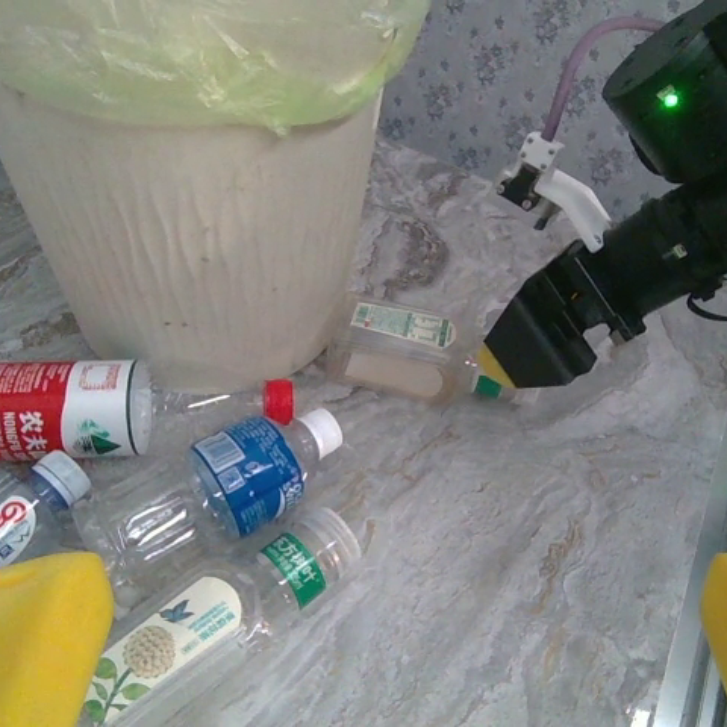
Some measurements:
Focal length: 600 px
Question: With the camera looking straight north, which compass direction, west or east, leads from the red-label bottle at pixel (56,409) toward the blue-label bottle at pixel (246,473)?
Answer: East.

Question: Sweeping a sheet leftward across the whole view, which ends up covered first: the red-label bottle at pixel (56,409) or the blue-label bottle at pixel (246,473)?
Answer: The blue-label bottle.

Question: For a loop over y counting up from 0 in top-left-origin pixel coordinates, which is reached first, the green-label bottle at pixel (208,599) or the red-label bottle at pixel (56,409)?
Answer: The red-label bottle.

